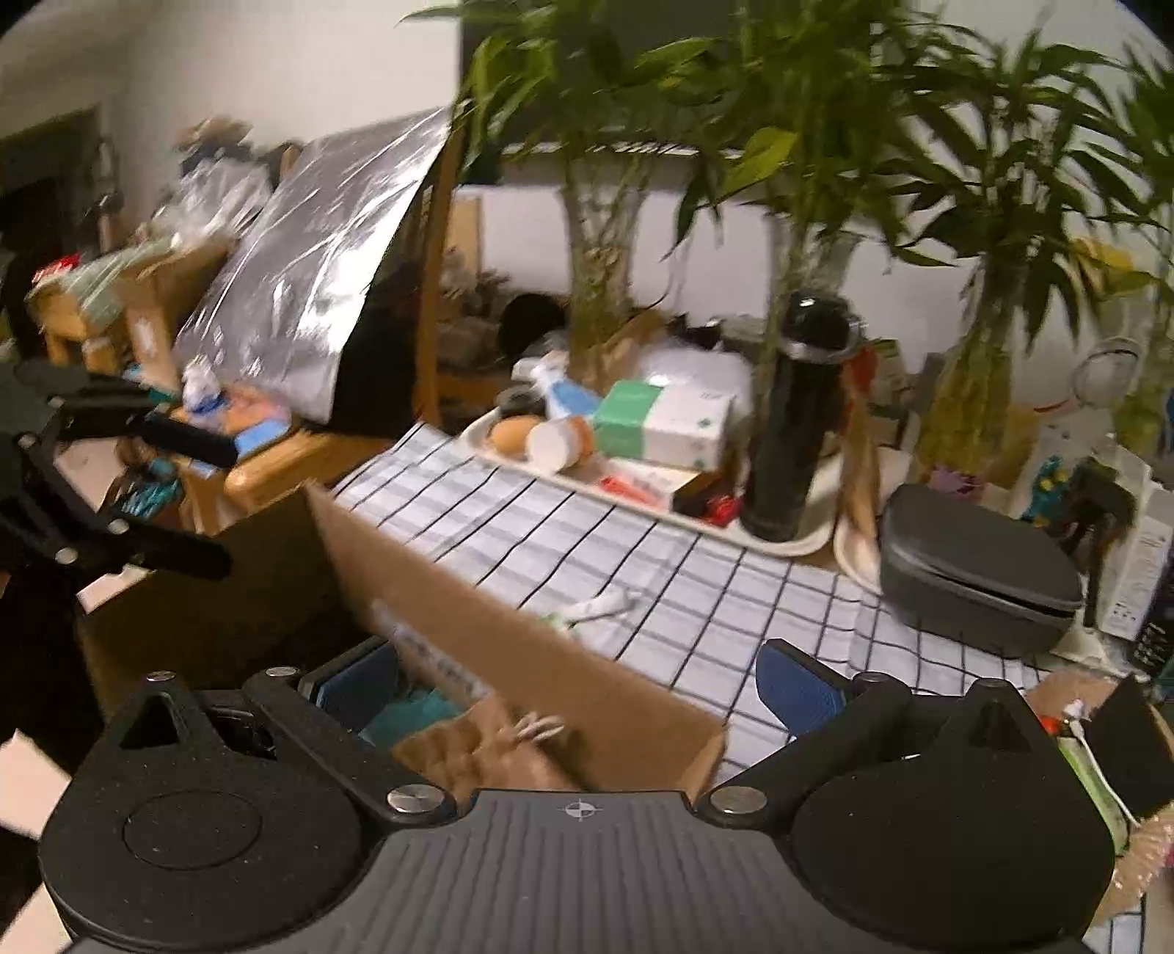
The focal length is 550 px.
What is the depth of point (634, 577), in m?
0.479
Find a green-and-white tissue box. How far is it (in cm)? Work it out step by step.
Pixel: (674, 425)
Endpoints: (595, 412), (726, 434)
Span in pixels = sqrt((726 - 595)**2 + (434 - 412)**2) = 133 px
Real span ~ 13.4 cm
Depth = focal length * real span / span in pixels = 550 * 13.4 / 133 = 55.4 cm
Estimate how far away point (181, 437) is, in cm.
21.4
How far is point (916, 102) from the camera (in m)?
0.376
